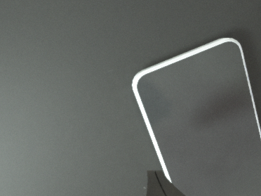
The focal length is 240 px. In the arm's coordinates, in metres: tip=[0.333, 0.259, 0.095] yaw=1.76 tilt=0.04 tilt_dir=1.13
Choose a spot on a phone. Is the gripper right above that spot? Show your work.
Phone: at (209, 131)
Going straight down, the gripper lands at: (142, 145)
Offset right in the picture ≈ 0.044 m
Offset up in the picture ≈ 0.014 m
Picture right, in the arm's axes = (cos(yaw), sin(yaw)) = (cos(1.76), sin(1.76)) = (-0.188, 0.982)
Picture up, in the arm's axes = (-sin(yaw), cos(yaw)) = (-0.982, -0.188)
Move = offset right · picture right + offset up · picture up = 0.044 · (-0.188, 0.982) + 0.014 · (-0.982, -0.188) = (-0.022, 0.041) m
Target = tip + move = (0.333, 0.259) + (-0.022, 0.041) = (0.311, 0.300) m
Length of the move = √((-0.022)² + 0.041²) = 0.047 m
Lined up (within 0.02 m)? 0.047 ≥ 0.02, so no
